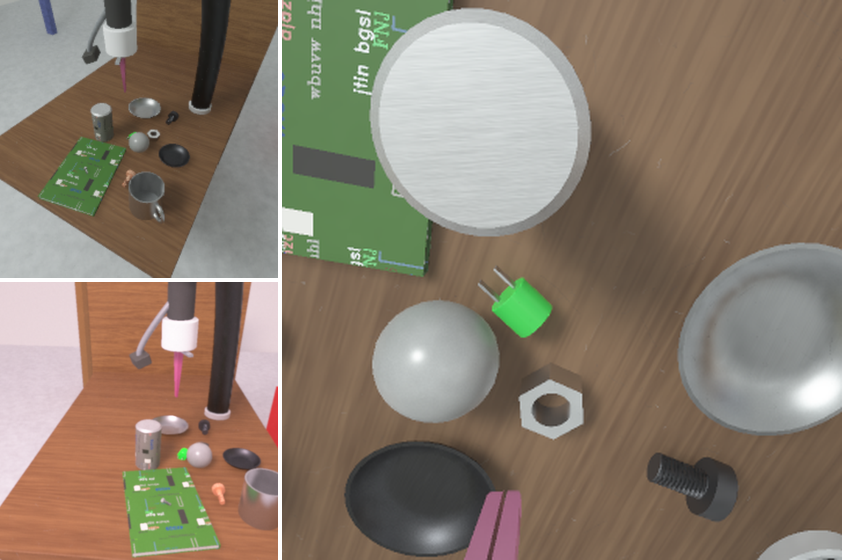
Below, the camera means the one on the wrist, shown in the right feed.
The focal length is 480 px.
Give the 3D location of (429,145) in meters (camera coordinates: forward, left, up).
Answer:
(0.146, 0.039, 0.040)

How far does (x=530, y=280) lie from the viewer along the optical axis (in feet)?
0.958

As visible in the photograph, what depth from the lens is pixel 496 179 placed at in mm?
149

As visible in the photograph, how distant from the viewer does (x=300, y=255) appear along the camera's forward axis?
0.945ft

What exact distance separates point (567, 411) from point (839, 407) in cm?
17.2

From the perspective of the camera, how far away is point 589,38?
244mm

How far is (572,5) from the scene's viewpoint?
239mm

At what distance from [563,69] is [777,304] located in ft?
0.707

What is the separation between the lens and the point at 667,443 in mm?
335

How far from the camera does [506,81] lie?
13.9cm

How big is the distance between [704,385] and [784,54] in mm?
194

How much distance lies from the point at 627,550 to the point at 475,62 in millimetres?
364

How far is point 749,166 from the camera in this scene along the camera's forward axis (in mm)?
266

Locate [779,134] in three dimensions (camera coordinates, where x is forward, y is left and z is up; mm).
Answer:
(259, -120, 80)

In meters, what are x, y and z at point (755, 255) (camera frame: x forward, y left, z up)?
(0.257, -0.106, 0.013)

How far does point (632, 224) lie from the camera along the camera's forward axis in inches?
10.97
